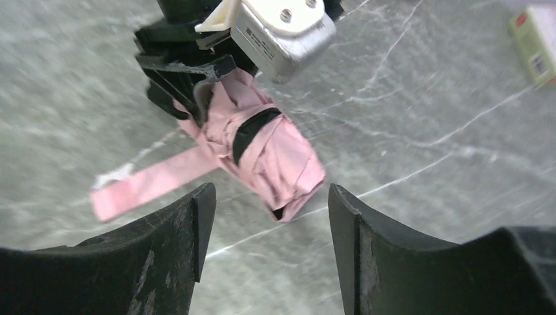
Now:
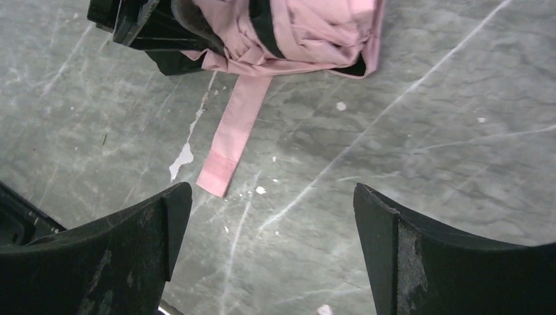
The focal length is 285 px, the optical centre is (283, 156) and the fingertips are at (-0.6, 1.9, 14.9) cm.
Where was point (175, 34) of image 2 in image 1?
[181, 89]
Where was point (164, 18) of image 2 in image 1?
[186, 79]
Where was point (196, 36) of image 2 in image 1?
[194, 102]
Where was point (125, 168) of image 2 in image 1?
[46, 154]
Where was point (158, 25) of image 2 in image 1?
[177, 77]
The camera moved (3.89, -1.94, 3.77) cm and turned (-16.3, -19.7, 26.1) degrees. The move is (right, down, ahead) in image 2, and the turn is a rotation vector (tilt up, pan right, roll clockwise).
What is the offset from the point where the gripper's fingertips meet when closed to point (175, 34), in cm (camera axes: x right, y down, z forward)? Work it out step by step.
Same point in image 1: (181, 89)
Lens distortion: small
Without the rotation = (181, 89) rotated by (16.3, 19.7, -26.1) degrees = (239, 39)
Disparity in x = 239 - 175 = 64 px
Pixels from centre = 239 - 283 = -44 px
Depth = (focal length × move right - pixels from centre × move ahead) / disparity = (285 × 3.89 - (-44) × 3.77) / 64 = (1108.65 - (-165.88)) / 64 = 1274.53 / 64 = 19.9 cm
Right of the camera = (x - centre x) × depth / focal length = (175 - 283) × 19.9 / 285 = -7.5 cm
Down from the camera = (y - centre y) × depth / focal length = (34 - 156) × 19.9 / 285 = -8.5 cm
Offset = (right, down, depth) - fingertips = (-7.5, -8.5, 19.9) - (-0.6, 1.9, 14.9) = (-6.9, -10.4, 5.0) cm
Between the fingers? no
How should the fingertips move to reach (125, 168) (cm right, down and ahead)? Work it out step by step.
Same point in image 1: (46, 154)
Lens distortion: small
Without the rotation = (46, 154) rotated by (16.3, 19.7, -26.1) degrees = (179, 148)
Disparity in x = 179 - 125 = 54 px
Pixels from centre = 179 - 283 = -104 px
Depth = (focal length × move right - pixels from centre × move ahead) / disparity = (285 × 3.89 - (-104) × 3.77) / 54 = (1108.65 - (-392.08)) / 54 = 1500.73 / 54 = 27.8 cm
Right of the camera = (x - centre x) × depth / focal length = (125 - 283) × 27.8 / 285 = -15.4 cm
Down from the camera = (y - centre y) × depth / focal length = (168 - 156) × 27.8 / 285 = 1.2 cm
Offset = (right, down, depth) - fingertips = (-15.4, 1.2, 27.8) - (-0.6, 1.9, 14.9) = (-14.8, -0.7, 12.9) cm
Between the fingers? no
